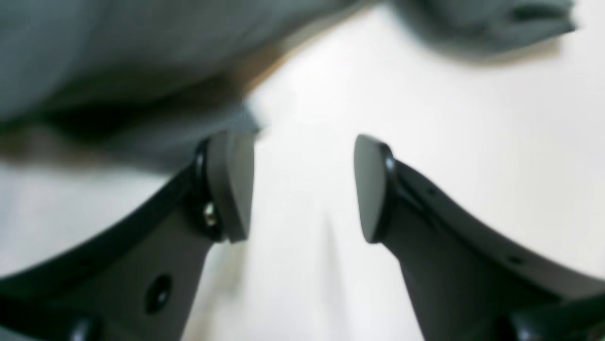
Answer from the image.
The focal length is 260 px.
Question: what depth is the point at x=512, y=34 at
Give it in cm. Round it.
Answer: About 18 centimetres from the camera.

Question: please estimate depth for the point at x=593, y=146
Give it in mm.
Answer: I'd estimate 203 millimetres.

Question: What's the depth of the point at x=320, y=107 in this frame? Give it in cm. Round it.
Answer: About 16 centimetres.

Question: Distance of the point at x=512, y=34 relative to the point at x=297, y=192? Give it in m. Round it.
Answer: Estimated: 0.19 metres.

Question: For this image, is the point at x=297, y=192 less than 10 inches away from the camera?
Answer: yep

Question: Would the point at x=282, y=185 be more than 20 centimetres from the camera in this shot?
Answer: nope

